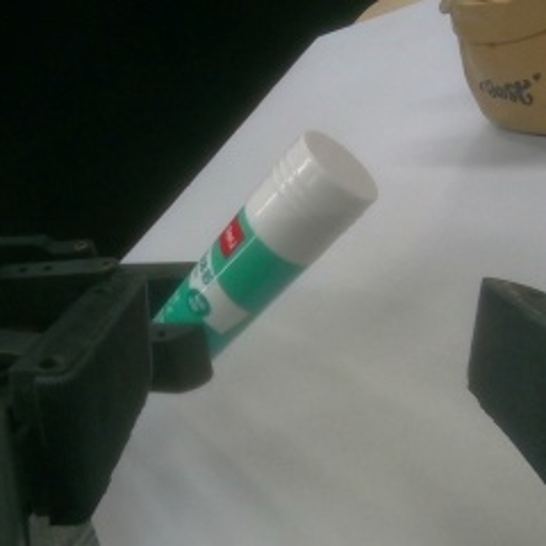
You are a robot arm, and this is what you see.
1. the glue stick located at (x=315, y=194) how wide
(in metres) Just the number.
0.024
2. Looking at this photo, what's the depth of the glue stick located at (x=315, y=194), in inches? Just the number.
4.8
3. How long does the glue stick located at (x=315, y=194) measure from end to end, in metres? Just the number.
0.064
